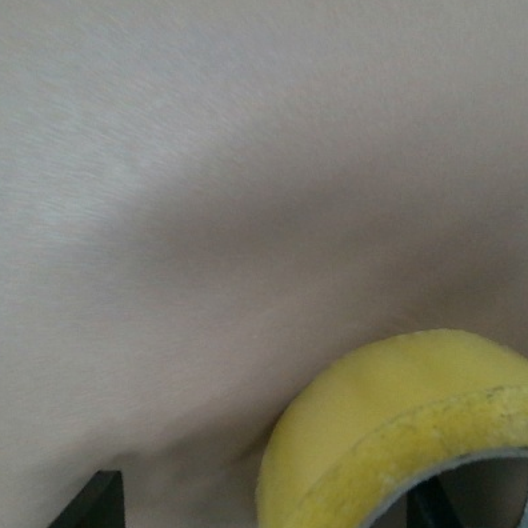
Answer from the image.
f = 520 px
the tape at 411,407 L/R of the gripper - Right.
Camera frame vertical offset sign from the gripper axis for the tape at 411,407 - Up.
